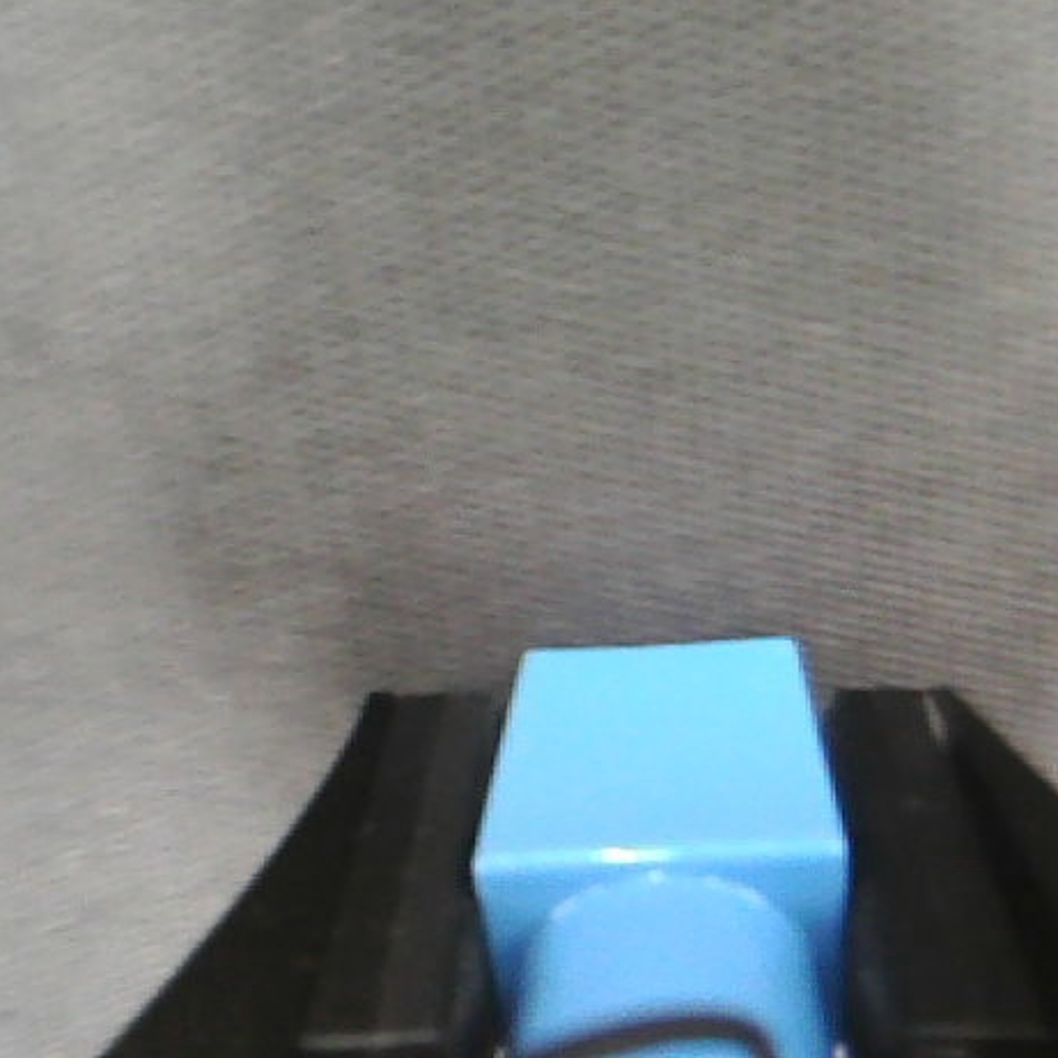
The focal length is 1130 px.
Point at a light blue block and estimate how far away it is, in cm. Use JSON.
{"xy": [652, 760], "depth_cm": 9.3}
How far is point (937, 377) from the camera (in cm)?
12.2
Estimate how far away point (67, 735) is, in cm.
13.4
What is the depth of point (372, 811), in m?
0.09
